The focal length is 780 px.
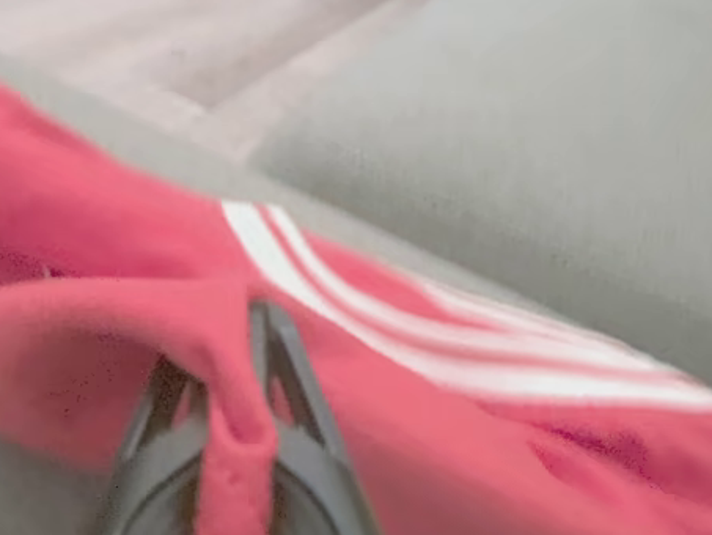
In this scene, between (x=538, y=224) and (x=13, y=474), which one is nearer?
(x=13, y=474)

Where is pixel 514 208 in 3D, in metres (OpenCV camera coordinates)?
(0.096, -0.037, 0.504)

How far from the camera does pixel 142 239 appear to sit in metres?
0.19

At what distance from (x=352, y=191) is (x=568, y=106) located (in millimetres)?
206

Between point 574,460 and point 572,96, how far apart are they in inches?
19.83

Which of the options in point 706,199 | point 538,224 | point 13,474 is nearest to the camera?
point 13,474

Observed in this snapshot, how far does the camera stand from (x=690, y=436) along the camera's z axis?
0.617 ft

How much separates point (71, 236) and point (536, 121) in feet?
1.46

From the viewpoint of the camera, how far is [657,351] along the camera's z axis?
48.4cm

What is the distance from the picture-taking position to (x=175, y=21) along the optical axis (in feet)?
4.86

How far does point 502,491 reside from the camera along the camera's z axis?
0.459 ft

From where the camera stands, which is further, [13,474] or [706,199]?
[706,199]

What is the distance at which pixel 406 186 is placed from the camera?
1.647 feet

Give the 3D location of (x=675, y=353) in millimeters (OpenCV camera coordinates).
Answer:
(181, 50, 483)

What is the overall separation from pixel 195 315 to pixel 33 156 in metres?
0.12

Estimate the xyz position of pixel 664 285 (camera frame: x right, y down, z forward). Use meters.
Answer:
(0.177, 0.011, 0.489)

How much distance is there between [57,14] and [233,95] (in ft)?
1.21

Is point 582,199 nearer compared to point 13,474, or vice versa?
point 13,474

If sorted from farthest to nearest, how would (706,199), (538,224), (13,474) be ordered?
(706,199), (538,224), (13,474)

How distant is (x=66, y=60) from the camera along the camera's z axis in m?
1.20

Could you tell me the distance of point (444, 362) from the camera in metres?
0.19

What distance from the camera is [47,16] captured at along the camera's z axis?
4.330ft
